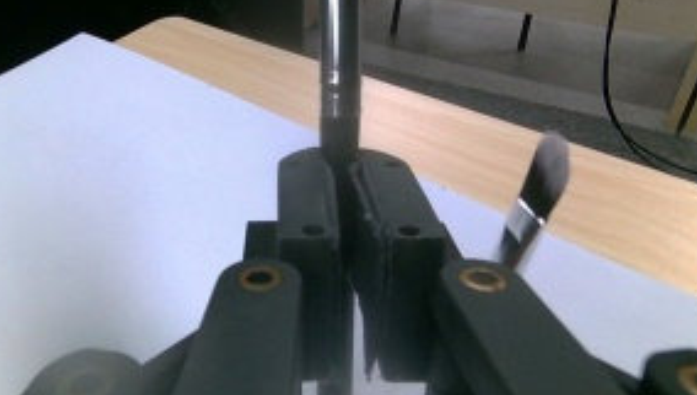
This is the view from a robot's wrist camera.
**Question:** depth from camera for the point at <516, 305>
I need it in m. Answer in a sentence.
**Answer:** The distance from the camera to the point at <516, 305> is 0.070 metres.

**Question:** Please estimate how far the upright brush handle at <337, 25> lies from the point at <288, 109>. I need it in m. Answer in a sentence.
**Answer:** distance from the upright brush handle at <337, 25> to the point at <288, 109> is roughly 0.307 metres

**Question:** Out of the upright brush handle at <337, 25> and the point at <298, 94>, which is closer in? Answer in a sentence.
**Answer:** Of the point at <298, 94> and the upright brush handle at <337, 25>, the one nearer the lens is the upright brush handle at <337, 25>.

**Question:** Do you think the point at <249, 92> or the point at <651, 13> is closer to the camera? Answer in a sentence.
**Answer:** Between the point at <651, 13> and the point at <249, 92>, the nearer to the camera turns out to be the point at <249, 92>.

**Question:** Need depth of the point at <288, 109> from the camera. I need it in m. Answer in a sentence.
**Answer:** Relative to the camera, the point at <288, 109> sits at a depth of 0.408 metres.

